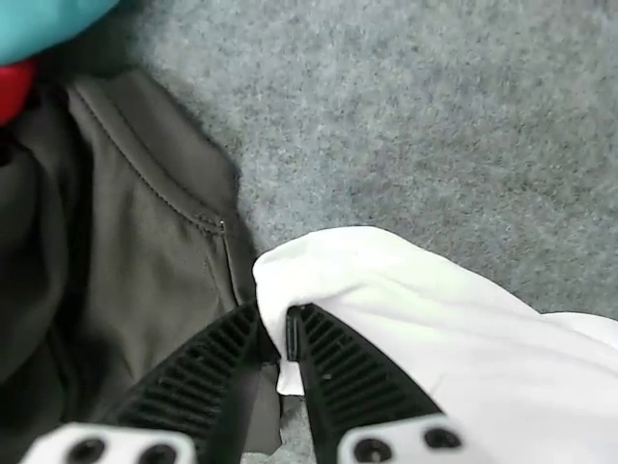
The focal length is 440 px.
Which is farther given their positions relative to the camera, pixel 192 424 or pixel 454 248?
pixel 454 248

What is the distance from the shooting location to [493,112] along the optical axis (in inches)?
6.12

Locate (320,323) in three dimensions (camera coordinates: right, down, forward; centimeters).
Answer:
(0.6, 2.5, 11.9)

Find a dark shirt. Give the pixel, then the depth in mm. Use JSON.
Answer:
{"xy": [117, 251], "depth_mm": 144}

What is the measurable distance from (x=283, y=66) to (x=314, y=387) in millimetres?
109

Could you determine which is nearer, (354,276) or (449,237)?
(354,276)

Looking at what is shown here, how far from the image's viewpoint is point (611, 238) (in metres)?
0.166

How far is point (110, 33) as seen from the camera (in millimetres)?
152

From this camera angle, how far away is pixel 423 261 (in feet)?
0.475

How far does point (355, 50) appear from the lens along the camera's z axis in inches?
5.97

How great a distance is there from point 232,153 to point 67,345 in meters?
0.091

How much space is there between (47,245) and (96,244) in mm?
14

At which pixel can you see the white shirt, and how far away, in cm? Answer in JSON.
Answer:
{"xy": [415, 309], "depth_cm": 14.6}

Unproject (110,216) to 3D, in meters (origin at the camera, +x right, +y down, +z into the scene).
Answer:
(-0.060, -0.004, 0.140)

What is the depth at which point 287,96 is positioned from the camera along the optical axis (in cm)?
15.5

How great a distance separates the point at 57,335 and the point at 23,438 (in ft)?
0.109

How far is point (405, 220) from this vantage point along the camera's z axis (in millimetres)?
165

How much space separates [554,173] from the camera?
0.160 meters
